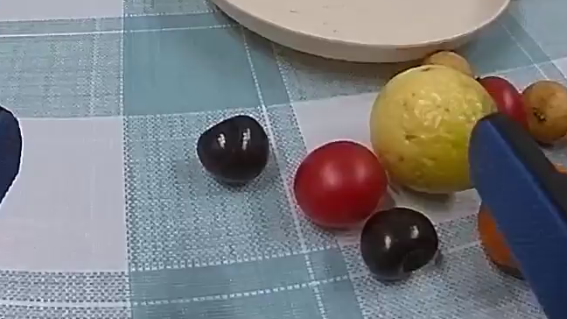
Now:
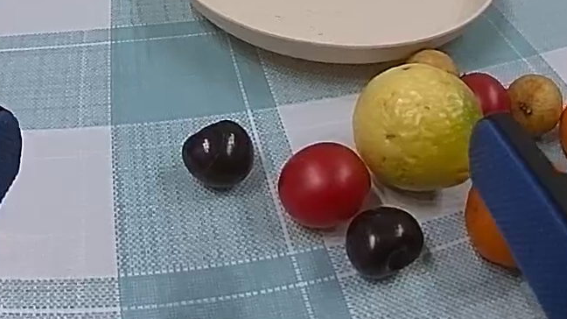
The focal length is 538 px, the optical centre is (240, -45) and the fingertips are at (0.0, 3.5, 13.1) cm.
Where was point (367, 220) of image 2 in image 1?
[382, 220]
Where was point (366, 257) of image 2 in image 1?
[380, 258]
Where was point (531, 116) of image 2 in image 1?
[544, 123]
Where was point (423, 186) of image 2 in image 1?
[439, 188]
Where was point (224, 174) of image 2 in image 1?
[239, 170]
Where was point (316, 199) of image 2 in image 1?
[331, 198]
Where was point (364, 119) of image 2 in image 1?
[383, 119]
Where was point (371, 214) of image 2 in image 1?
[386, 214]
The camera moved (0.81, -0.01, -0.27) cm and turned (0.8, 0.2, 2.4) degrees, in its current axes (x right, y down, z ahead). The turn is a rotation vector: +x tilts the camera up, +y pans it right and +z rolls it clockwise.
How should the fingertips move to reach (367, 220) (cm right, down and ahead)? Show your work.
Same point in image 1: (382, 220)
Lens distortion: too large to triangulate
Depth by eye ≈ 15.5 cm
Right of the camera ≈ 4.1 cm
Down from the camera ≈ 8.5 cm
Offset = (right, down, depth) - fingertips = (4.1, 8.5, 15.5) - (0.0, 3.5, 13.1) = (4.1, 5.0, 2.4) cm
Would the fingertips close on that exact spot? no
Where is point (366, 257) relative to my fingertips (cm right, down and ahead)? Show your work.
Same point in image 1: (380, 258)
Lens distortion: too large to triangulate
Depth by eye ≈ 14.8 cm
Right of the camera ≈ 4.0 cm
Down from the camera ≈ 9.6 cm
Offset = (right, down, depth) - fingertips = (4.0, 9.6, 14.8) - (0.0, 3.5, 13.1) = (4.0, 6.1, 1.7) cm
Would the fingertips close on that exact spot? no
